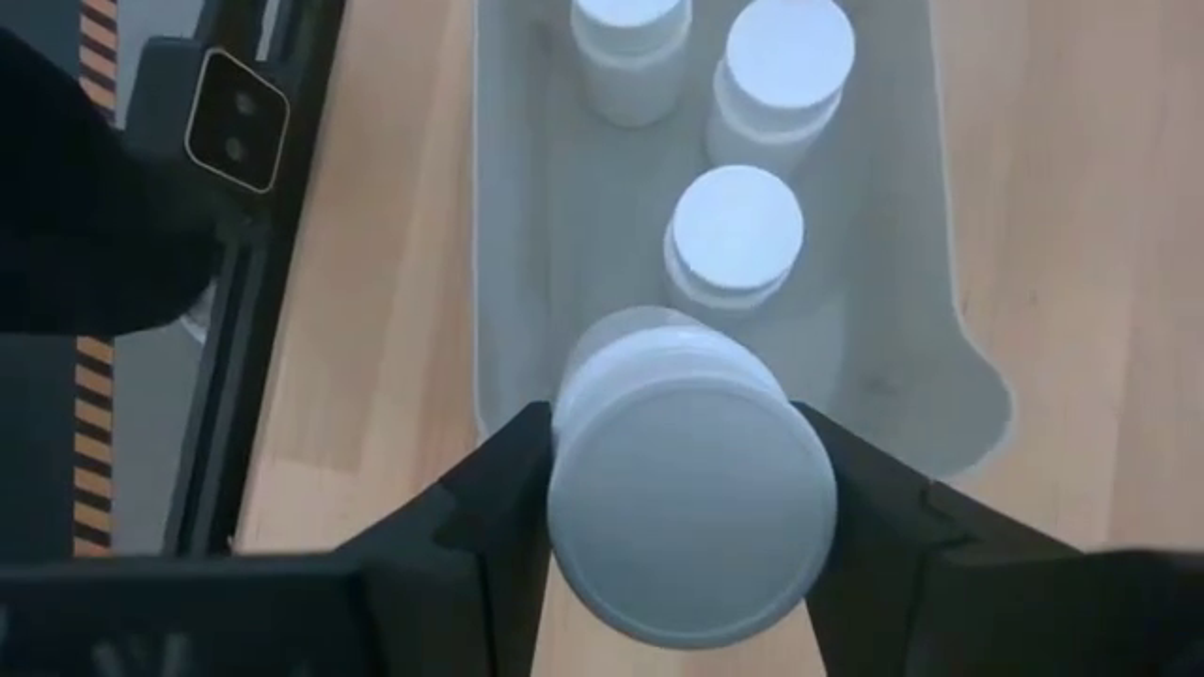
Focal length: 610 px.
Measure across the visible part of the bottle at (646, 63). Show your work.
Physical size ≈ 3.6 cm
Opposite edges: (582, 63), (685, 63)
Size in the image = 685 − 582 = 103 px
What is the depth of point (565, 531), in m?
0.076
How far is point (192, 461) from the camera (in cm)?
25.0
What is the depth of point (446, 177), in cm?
25.6
